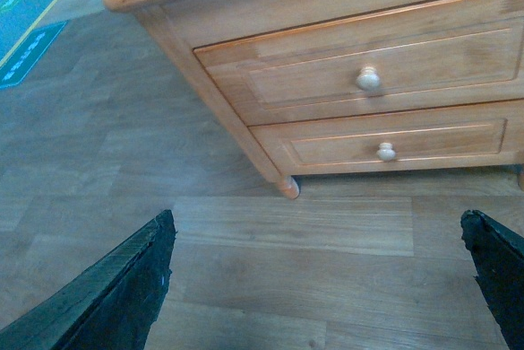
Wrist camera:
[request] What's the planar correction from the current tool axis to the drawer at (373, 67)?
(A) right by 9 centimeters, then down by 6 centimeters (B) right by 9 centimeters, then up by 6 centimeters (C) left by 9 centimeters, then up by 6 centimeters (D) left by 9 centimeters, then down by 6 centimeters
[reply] A
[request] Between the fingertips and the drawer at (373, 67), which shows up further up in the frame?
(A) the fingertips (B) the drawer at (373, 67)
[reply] B
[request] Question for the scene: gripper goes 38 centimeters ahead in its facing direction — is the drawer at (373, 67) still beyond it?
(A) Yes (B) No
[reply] B
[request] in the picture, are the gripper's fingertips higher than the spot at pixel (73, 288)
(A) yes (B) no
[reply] A
